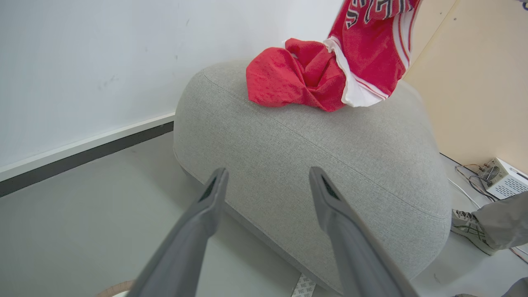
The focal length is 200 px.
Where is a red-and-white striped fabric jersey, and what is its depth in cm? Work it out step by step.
Position in the image: (371, 53)
Edge pixels: (257, 55), (409, 55)
Span in the image = 409 - 257 = 152 px
Actual span ~ 23.1 cm
Distance = focal length * actual span / span in the image = 200 * 23.1 / 152 = 30.4 cm
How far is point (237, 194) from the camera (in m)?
0.402
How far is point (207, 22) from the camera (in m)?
0.595
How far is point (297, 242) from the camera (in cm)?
37.1
